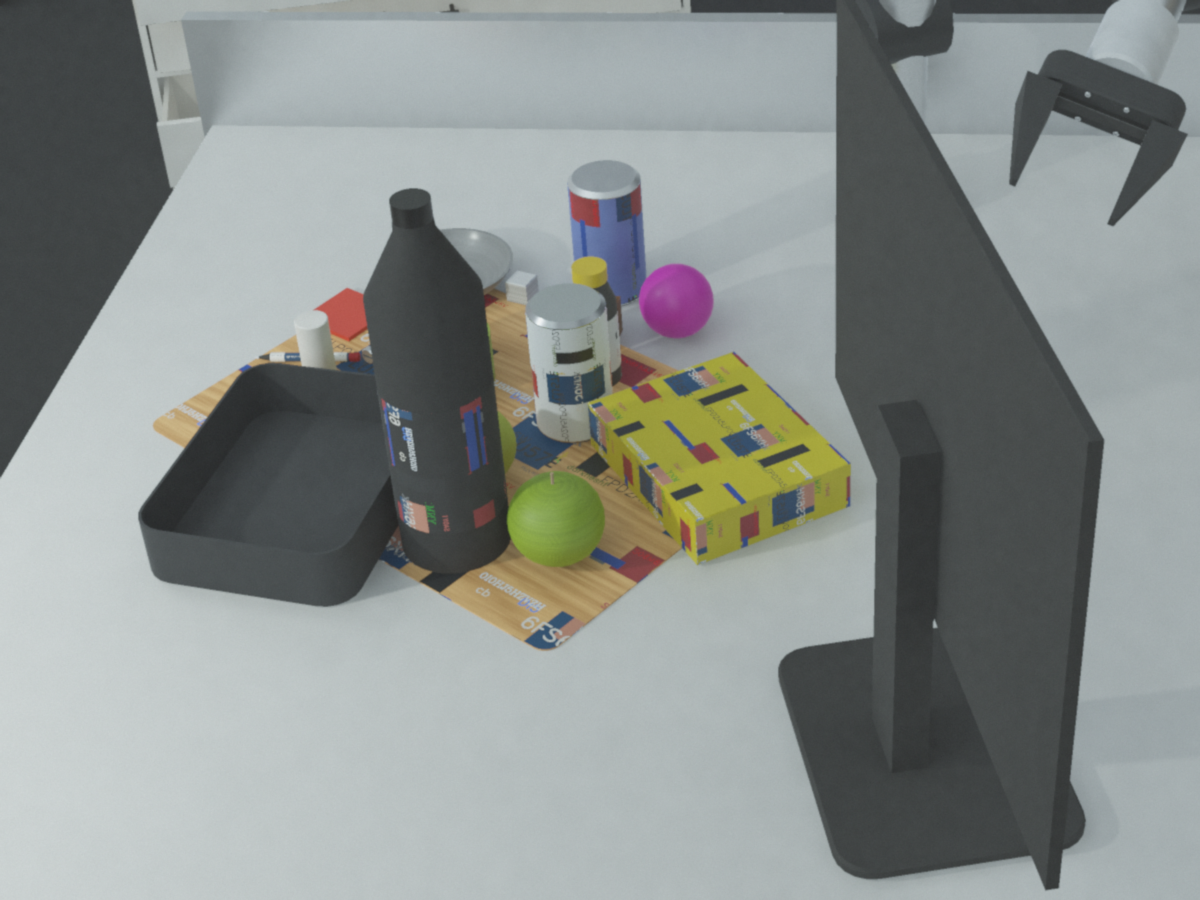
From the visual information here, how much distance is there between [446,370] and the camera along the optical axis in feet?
4.951

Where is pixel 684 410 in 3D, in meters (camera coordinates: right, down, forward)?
(0.069, -0.032, 1.698)

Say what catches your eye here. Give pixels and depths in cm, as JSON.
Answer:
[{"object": "bin", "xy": [278, 490], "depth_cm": 171.7}, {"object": "ball", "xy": [676, 300], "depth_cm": 181.9}]

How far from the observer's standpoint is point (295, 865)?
1394 millimetres

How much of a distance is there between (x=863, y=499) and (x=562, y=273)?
43.9cm

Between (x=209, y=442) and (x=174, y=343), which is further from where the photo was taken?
(x=174, y=343)

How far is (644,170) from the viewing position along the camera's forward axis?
2.110 m

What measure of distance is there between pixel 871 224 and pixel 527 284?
60.0cm

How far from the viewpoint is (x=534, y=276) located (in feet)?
6.296

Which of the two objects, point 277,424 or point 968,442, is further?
point 277,424

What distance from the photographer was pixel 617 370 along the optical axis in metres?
1.805

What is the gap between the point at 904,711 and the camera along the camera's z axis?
54.26 inches

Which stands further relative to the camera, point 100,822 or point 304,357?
point 304,357

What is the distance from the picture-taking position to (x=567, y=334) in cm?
167.6

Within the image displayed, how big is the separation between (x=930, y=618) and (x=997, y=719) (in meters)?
0.133

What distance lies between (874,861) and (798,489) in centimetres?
35.7

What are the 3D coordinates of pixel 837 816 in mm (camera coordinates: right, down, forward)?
(158, 244, 1384)

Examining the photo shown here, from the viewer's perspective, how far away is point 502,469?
160.8 centimetres
